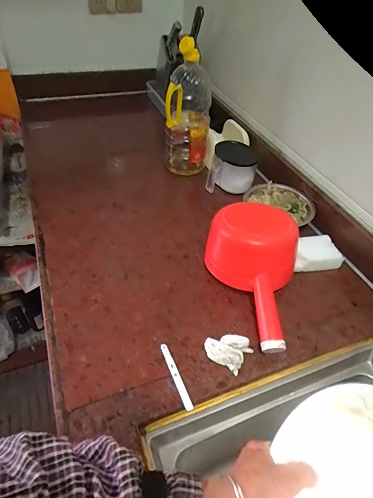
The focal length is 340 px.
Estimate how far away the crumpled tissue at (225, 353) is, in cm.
51.6
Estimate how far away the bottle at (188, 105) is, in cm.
83.6
